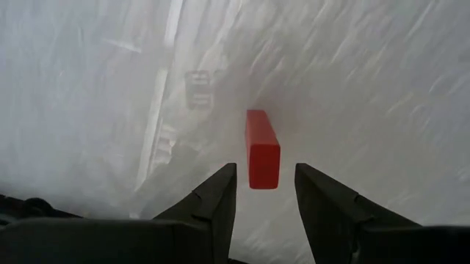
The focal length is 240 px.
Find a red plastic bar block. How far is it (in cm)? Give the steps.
Pixel: (263, 147)
Edge pixels: (247, 149), (280, 149)
Size in the image = 280 − 247 = 33 px
True size ≈ 1.7 cm
Depth = focal length × true size / size in the image = 240 × 1.7 / 33 = 12.4 cm
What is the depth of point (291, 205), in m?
0.221
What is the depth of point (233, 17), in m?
0.169
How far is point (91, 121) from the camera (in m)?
0.197
